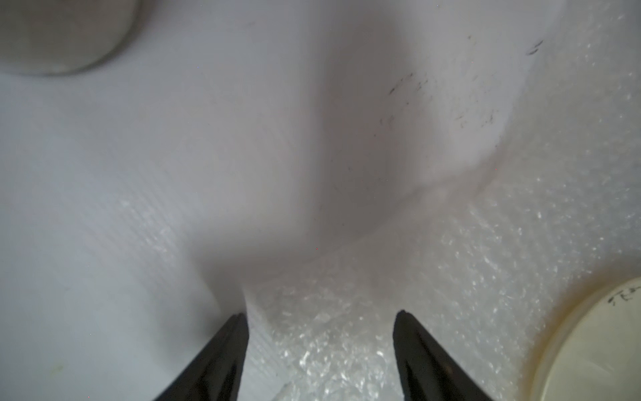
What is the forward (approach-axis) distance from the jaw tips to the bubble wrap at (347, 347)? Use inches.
It's 0.4 in.

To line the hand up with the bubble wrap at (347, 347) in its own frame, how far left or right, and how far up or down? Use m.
The gripper should go 0.015 m to the right and 0.033 m down.

